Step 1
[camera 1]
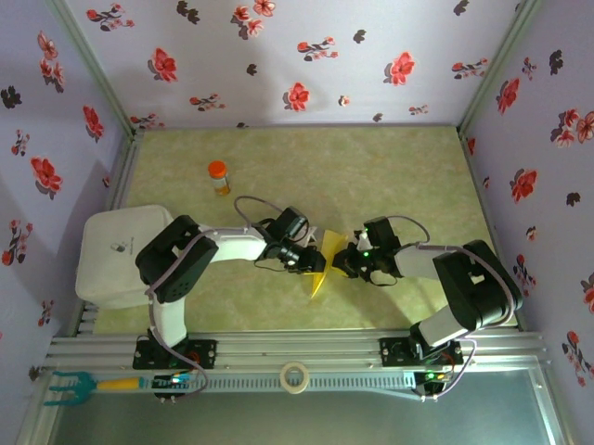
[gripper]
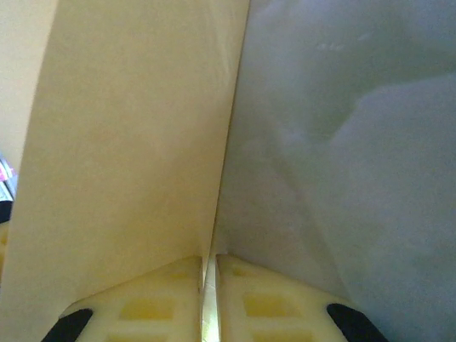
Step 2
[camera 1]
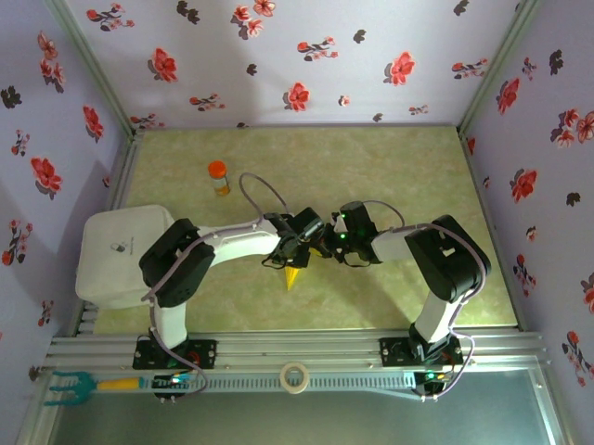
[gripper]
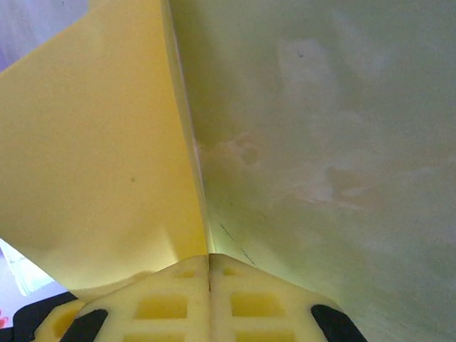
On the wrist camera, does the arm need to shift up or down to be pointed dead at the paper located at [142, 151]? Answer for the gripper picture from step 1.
Up.
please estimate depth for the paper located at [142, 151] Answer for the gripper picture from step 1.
0.065 m.
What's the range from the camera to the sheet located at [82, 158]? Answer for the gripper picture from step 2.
0.105 m.
